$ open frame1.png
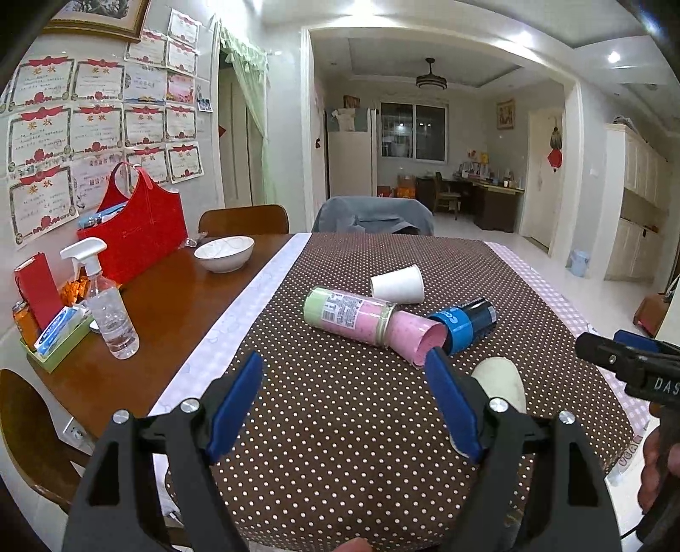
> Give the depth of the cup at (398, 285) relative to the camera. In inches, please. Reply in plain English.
Around 17.4 in.
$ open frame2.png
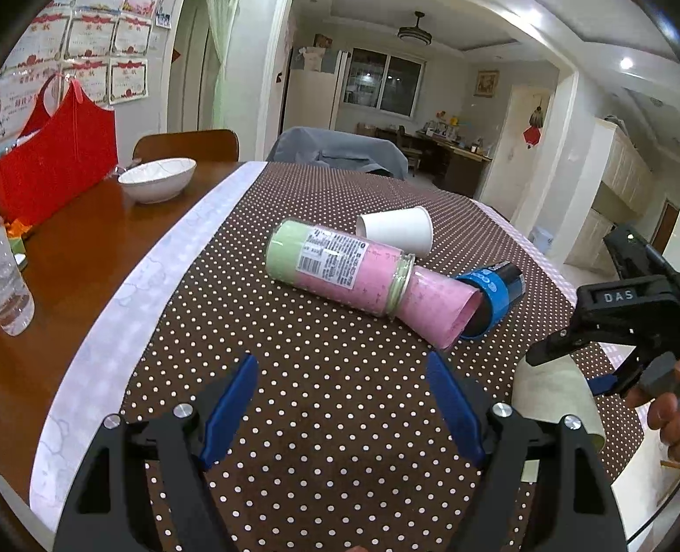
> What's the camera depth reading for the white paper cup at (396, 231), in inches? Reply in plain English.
That's 12.7 in.
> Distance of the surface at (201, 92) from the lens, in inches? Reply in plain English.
That's 61.8 in.
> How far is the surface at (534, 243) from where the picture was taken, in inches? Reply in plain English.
I'd estimate 101.2 in.
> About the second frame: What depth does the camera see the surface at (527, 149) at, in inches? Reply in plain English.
Roughly 110.3 in.
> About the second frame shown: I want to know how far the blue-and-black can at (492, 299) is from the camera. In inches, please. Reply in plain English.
8.7 in.
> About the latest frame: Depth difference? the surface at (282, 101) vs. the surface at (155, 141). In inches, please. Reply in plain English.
Close to 87.2 in.
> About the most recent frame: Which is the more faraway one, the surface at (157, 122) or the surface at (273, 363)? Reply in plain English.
The surface at (157, 122), it's more distant.
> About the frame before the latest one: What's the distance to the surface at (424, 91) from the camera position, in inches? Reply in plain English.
It's roughly 149.5 in from the lens.
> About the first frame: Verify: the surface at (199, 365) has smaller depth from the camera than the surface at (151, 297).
Yep.
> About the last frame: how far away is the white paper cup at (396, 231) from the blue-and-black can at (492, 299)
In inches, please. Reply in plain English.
Best guess: 5.7 in.
